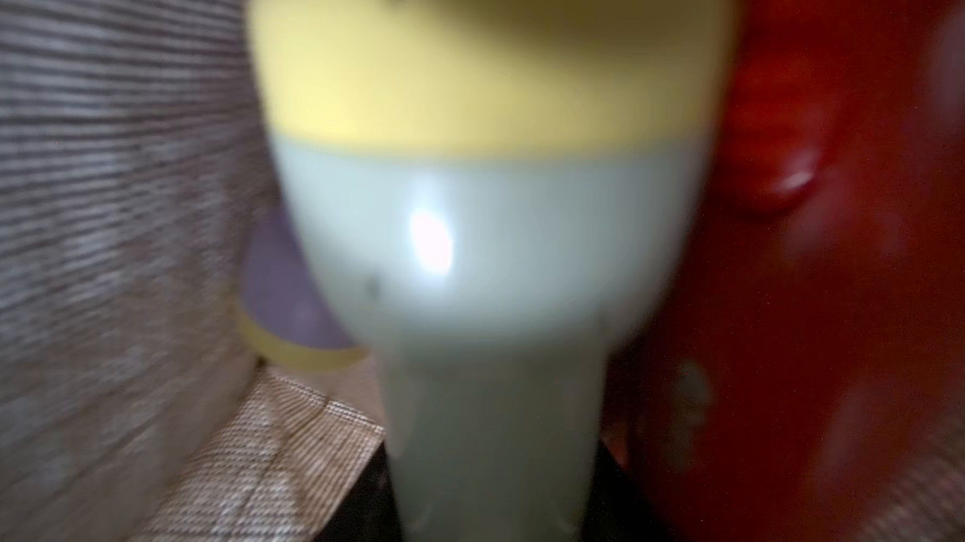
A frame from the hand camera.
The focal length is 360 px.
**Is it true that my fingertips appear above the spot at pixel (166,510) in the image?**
Yes

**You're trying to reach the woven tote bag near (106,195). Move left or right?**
Left

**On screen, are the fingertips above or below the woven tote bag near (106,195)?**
Below

